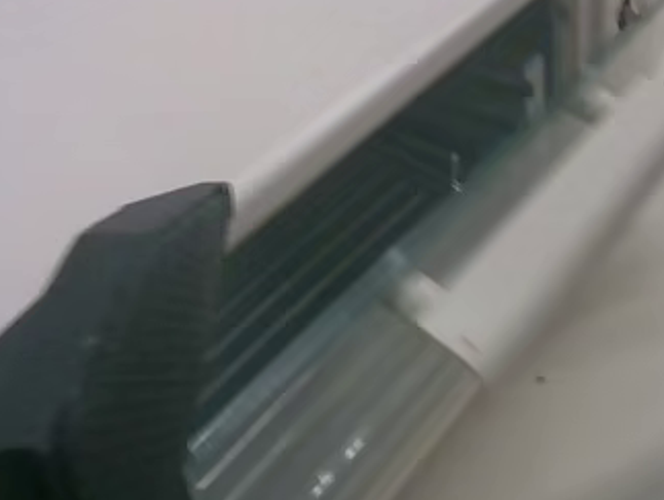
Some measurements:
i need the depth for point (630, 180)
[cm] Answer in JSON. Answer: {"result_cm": 23.4}
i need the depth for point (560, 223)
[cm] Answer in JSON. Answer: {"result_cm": 22.1}
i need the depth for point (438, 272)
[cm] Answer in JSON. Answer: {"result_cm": 21.7}
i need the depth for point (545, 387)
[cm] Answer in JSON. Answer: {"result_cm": 34.3}
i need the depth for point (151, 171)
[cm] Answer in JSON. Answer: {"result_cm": 20.4}
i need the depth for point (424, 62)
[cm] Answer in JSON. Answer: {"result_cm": 22.3}
